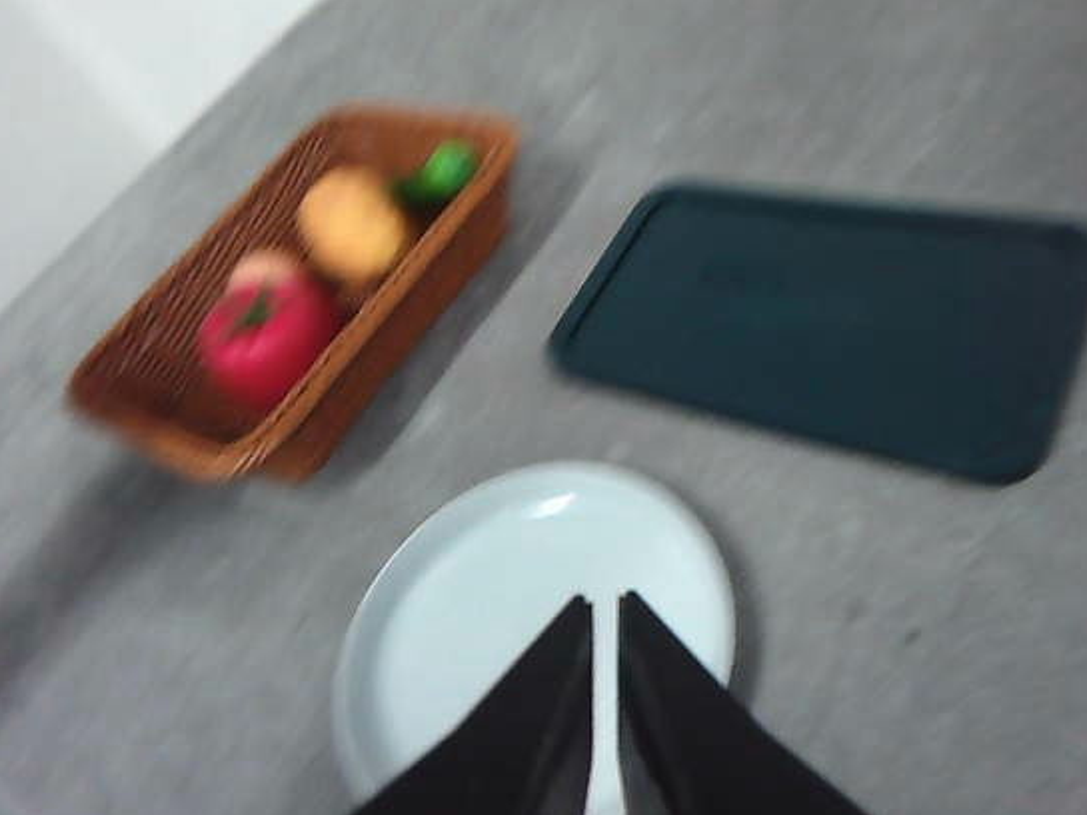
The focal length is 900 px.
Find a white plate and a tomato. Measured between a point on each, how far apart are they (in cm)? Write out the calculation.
White plate: at (542, 534), depth ≈ 45.0 cm
Tomato: at (268, 330), depth ≈ 52.6 cm
Gap in the image plane ≈ 19.7 cm
Depth gap = 52.6 − 45.0 = 7.6 cm
Distance = √(gap in the image plane² + depth gap²) = √(19.7² + 7.6²) = 21.1 cm
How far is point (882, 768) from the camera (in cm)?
34.2
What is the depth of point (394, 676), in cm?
42.7
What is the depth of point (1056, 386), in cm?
40.6
